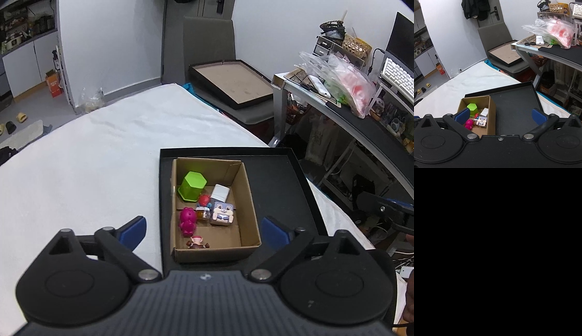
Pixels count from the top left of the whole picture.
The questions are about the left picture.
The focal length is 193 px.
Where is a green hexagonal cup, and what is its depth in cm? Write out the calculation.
Pixel: (193, 186)
Opposite edges: (184, 201), (198, 172)
Span in pixels = sqrt((198 - 184)^2 + (201 - 172)^2) = 32 px
True span ≈ 7.5 cm
Distance = focal length * true span / span in pixels = 193 * 7.5 / 32 = 45.2 cm
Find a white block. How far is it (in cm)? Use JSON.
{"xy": [220, 193], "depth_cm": 46.7}
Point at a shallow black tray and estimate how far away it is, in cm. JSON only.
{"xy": [282, 186], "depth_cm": 54.2}
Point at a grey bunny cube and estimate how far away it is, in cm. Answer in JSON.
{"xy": [223, 213], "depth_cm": 41.5}
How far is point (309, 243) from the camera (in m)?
0.076
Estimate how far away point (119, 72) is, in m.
1.461
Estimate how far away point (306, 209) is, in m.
0.503
